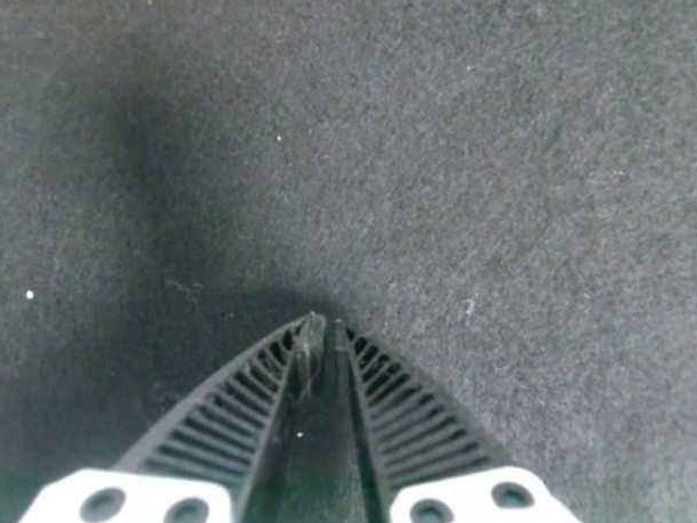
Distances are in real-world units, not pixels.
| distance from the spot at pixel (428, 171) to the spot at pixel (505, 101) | 28 mm |
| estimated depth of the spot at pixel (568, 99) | 140 mm |
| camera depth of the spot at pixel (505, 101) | 143 mm |
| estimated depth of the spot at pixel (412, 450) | 89 mm |
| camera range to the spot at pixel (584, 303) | 135 mm |
